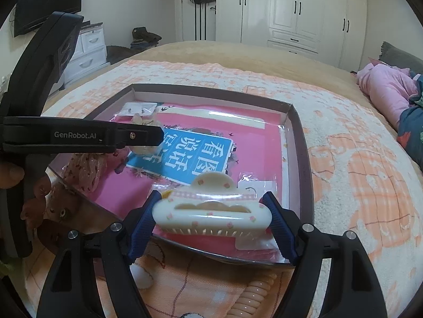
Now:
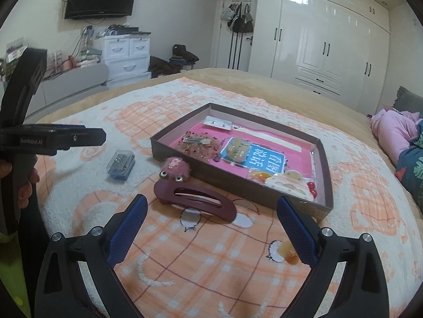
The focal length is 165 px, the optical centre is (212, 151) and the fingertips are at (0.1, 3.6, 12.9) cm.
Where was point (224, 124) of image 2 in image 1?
[143, 109]
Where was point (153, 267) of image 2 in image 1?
out of view
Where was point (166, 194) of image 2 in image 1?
[47, 241]
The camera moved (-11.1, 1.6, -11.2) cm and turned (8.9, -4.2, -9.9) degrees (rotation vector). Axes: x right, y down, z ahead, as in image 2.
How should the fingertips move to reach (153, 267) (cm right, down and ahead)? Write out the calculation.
Match in image 1: out of view, so can't triangulate
Depth ≈ 12.6 cm
Right of the camera ≈ -5.9 cm
Down from the camera ≈ 11.5 cm
From the fingertips = (right, down, depth) - fingertips = (-5.9, 11.5, 12.6) - (0.1, 3.6, 12.9) = (-6.0, 7.9, -0.3) cm
Is that point where the fingertips would close? no
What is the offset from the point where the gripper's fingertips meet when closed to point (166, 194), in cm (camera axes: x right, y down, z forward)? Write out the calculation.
Match in image 1: (47, 241)
Lens distortion: too large to triangulate
Depth ≈ 18.7 cm
Right of the camera ≈ -5.5 cm
Down from the camera ≈ 5.1 cm
From the fingertips = (right, down, depth) - fingertips = (-5.5, 5.1, 18.7) - (0.1, 3.6, 12.9) = (-5.6, 1.5, 5.8) cm
Is that point where the fingertips would close? no
